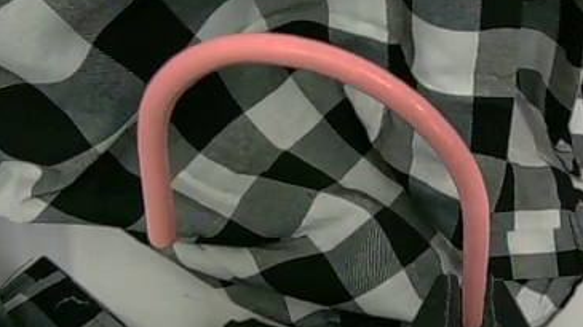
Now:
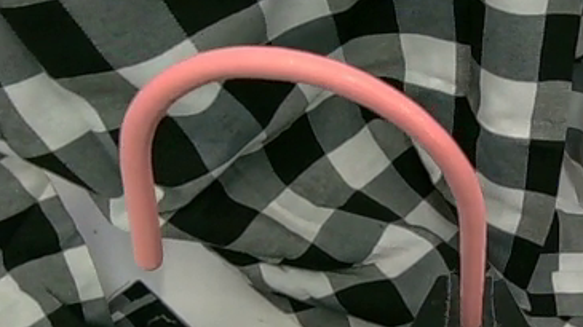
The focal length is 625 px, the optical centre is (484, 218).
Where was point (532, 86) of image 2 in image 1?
[473, 36]
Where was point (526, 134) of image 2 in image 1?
[469, 91]
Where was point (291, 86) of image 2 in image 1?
[189, 38]
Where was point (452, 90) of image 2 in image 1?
[384, 36]
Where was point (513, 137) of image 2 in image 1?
[454, 95]
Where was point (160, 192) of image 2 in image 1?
[40, 172]
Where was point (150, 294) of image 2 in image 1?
[59, 271]
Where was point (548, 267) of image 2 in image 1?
[503, 227]
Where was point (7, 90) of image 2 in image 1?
out of view
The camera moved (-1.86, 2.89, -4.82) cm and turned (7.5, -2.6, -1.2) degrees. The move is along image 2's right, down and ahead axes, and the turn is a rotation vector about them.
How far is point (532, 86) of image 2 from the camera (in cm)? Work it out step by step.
Match in image 1: (473, 36)
Lens distortion: small
With the camera's turn undone = (473, 36) rotated by (-7.5, 2.6, 1.2) degrees = (504, 122)
Disparity in y = 122 − 86 = 36 px
Pixels from centre = 122 − 218 = -96 px
Depth = (focal length × move down − pixels from centre × move ahead) ÷ disparity = (625 × 2.89 − (-96) × (-4.82)) ÷ 36 = (1806.25 − 462.72) ÷ 36 = 1343.53 ÷ 36 = 37.3 cm
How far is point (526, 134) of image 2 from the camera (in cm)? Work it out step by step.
Match in image 1: (469, 91)
Lens distortion: small
With the camera's turn undone = (469, 91) rotated by (-7.5, 2.6, 1.2) degrees = (499, 174)
Disparity in y = 174 − 134 = 40 px
Pixels from centre = 174 − 218 = -44 px
Depth = (focal length × move down − pixels from centre × move ahead) ÷ disparity = (625 × 2.89 − (-44) × (-4.82)) ÷ 40 = (1806.25 − 212.08) ÷ 40 = 1594.17 ÷ 40 = 39.9 cm
